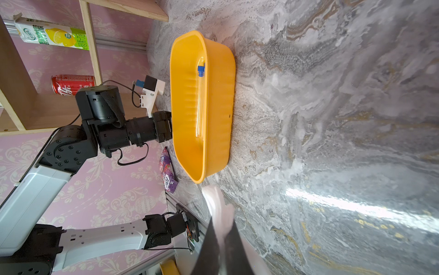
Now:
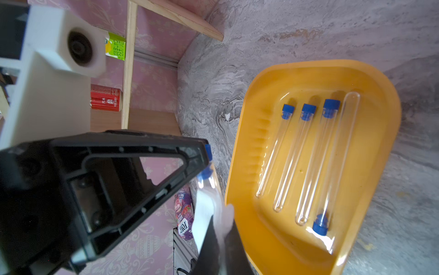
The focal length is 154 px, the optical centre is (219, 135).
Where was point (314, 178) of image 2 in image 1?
hidden
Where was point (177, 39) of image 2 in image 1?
[139, 23]
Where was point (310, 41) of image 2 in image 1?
[207, 16]
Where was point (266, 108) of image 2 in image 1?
[190, 71]
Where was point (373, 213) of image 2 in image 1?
[237, 122]
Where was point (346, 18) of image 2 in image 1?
out of view
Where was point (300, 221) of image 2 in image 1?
hidden
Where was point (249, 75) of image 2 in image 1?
hidden
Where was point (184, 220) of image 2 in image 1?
[166, 175]
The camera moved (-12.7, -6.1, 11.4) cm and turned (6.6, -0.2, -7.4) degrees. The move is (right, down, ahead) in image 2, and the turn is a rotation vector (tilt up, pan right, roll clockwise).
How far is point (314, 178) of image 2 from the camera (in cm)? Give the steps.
In image 1: hidden, so can't triangulate
Depth ≈ 20.5 cm
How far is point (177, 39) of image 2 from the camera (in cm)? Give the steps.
In image 1: (139, 23)
Lens distortion: small, but non-square pixels can throw off triangulation
Depth ≈ 62.6 cm
